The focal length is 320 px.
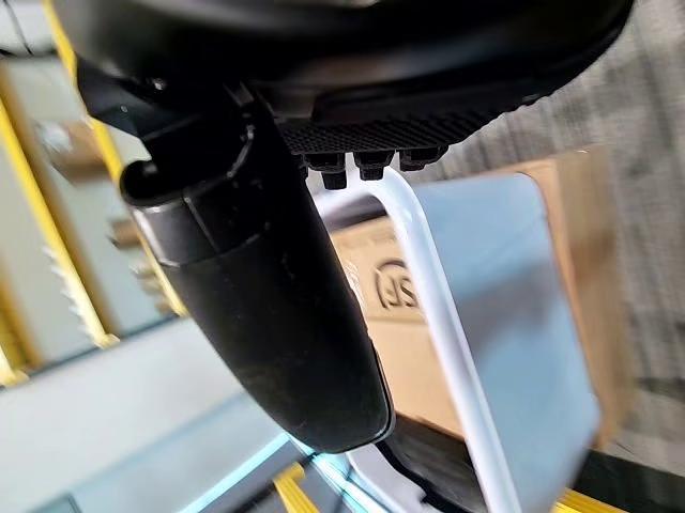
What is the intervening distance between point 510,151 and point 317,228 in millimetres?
683

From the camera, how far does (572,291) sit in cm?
52.4

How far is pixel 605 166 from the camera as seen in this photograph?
526 mm

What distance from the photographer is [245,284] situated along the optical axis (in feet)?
0.199

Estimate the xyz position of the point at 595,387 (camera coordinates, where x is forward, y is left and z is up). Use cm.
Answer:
(54.8, -43.4, -21.0)

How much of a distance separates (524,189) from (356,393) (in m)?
0.522

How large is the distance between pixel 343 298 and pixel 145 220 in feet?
0.137

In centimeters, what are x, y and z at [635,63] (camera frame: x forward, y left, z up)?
(46.2, -42.7, 29.1)

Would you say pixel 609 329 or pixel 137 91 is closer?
pixel 137 91

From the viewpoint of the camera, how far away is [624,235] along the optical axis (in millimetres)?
534

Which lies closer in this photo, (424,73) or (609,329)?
(424,73)

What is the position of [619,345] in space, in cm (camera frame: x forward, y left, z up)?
(59.0, -51.1, -15.0)

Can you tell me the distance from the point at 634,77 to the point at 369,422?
650mm

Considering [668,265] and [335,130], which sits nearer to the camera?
[335,130]

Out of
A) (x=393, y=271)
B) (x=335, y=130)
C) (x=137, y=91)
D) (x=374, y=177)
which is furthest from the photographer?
(x=393, y=271)

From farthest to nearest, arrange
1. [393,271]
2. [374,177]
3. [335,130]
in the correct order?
[393,271], [374,177], [335,130]

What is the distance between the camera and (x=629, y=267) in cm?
54.0

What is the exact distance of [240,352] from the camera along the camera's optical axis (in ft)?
0.227

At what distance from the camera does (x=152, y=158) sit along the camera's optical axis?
0.056 metres

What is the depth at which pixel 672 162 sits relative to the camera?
0.464 m

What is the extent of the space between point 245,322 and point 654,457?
889 mm

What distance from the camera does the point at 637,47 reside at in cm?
45.5

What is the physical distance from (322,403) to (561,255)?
0.563 m
